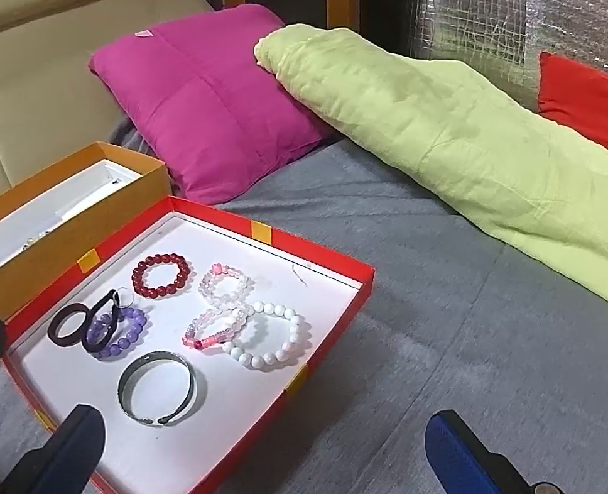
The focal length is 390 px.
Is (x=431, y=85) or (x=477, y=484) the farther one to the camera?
(x=431, y=85)

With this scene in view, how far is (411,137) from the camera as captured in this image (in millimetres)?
428

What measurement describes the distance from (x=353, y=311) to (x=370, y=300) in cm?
4.5

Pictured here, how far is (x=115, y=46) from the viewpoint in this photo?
0.52 meters

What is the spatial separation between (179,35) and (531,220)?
56.7cm

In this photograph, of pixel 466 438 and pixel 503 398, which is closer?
pixel 466 438

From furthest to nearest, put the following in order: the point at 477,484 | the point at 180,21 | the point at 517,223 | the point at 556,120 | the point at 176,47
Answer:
the point at 556,120, the point at 180,21, the point at 176,47, the point at 517,223, the point at 477,484

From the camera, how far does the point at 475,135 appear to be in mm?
430

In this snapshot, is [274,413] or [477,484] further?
[274,413]

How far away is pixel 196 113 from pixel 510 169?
397 millimetres

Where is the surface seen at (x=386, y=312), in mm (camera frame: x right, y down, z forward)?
(73, 56, 330)

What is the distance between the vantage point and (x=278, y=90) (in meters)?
0.52

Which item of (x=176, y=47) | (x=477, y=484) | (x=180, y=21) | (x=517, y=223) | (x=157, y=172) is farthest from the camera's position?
(x=180, y=21)

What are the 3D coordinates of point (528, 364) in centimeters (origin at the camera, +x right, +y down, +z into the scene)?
(19.7, 9.3, 28.1)

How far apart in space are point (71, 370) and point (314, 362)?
204 millimetres

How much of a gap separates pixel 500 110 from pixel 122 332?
1.981 ft

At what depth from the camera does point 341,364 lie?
28.5 centimetres

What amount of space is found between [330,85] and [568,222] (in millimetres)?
329

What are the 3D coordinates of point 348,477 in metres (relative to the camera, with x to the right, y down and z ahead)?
(0.031, 0.143, 0.211)

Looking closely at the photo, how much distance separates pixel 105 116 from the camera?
58.1 cm

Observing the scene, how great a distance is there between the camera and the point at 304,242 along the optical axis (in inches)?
13.86

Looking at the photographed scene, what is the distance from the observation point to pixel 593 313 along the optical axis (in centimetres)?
33.1

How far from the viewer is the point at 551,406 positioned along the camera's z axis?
0.806 ft
